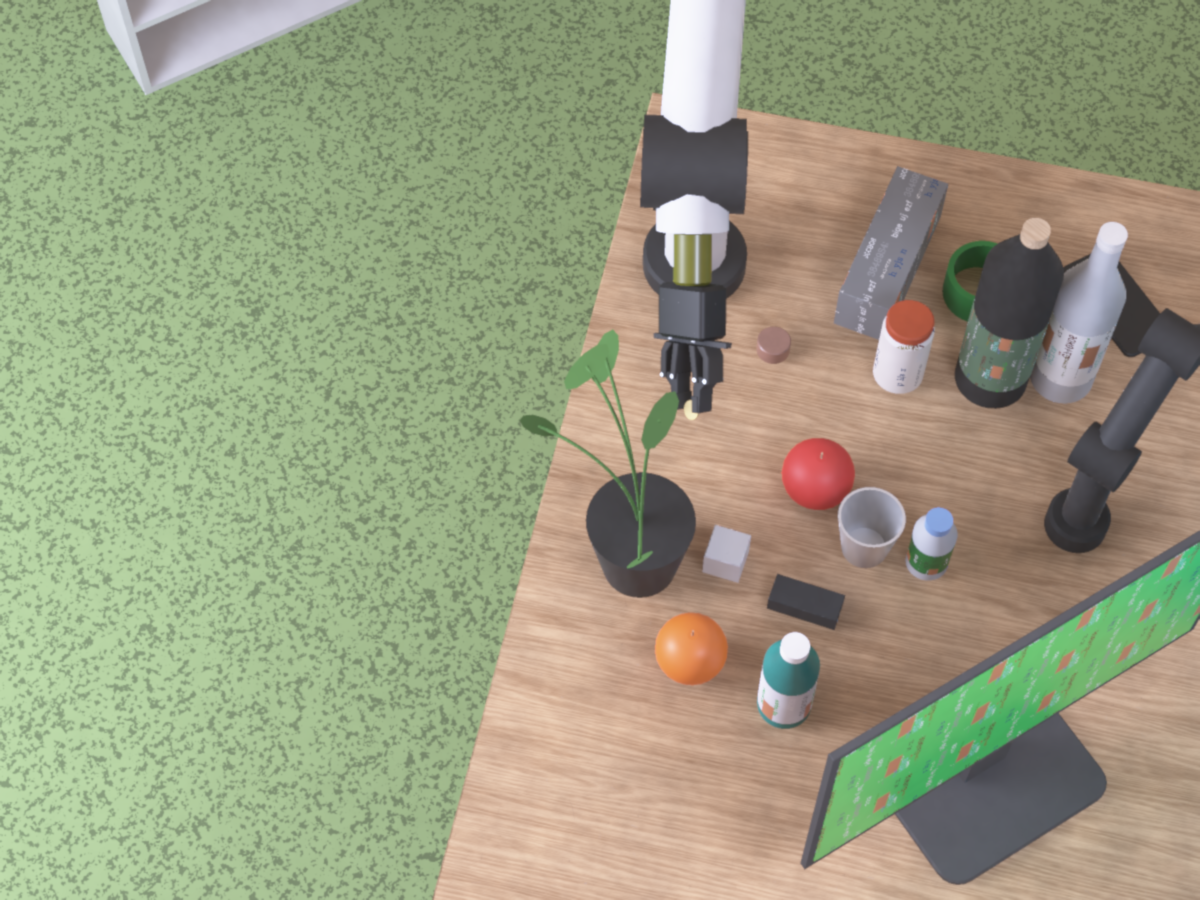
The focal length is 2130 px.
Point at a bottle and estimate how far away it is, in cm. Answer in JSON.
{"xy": [1009, 317], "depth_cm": 237.0}
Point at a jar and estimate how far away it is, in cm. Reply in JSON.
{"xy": [904, 346], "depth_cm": 246.0}
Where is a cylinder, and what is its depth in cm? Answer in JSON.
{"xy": [773, 345], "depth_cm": 255.9}
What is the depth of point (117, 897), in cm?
295.7
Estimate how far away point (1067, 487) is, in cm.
249.2
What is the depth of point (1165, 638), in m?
2.245
